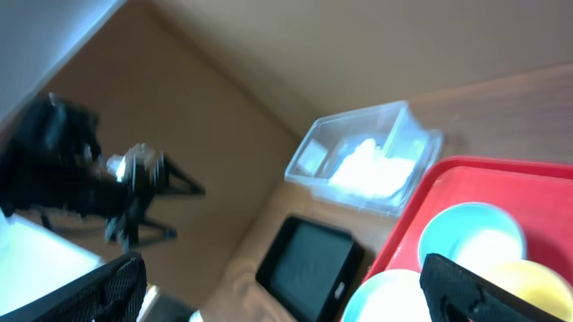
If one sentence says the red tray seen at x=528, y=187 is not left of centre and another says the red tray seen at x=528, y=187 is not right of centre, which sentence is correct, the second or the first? the first
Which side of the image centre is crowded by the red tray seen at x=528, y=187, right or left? right
